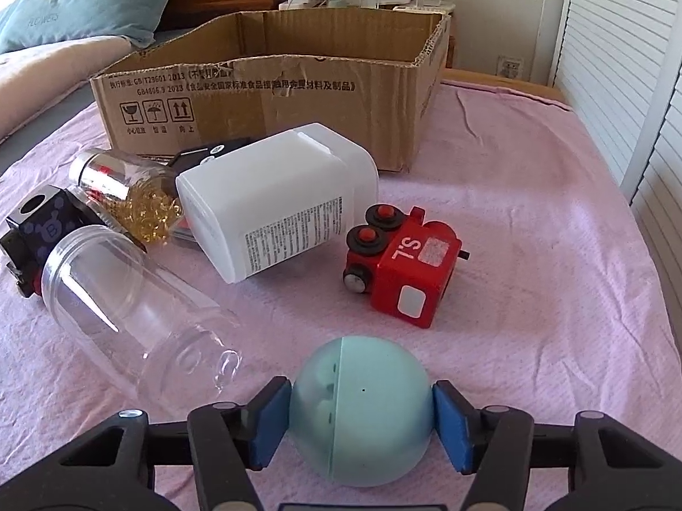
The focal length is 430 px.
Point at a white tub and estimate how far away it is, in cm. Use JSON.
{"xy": [279, 200], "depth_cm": 17.8}
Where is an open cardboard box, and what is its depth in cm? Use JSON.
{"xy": [274, 84], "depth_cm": 24.1}
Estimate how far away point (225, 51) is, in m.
0.42
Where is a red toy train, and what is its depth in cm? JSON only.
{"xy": [405, 269], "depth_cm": 17.8}
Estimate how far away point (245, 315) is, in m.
0.20
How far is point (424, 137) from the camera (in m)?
0.32
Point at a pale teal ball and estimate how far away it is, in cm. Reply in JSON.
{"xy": [363, 419], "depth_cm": 11.6}
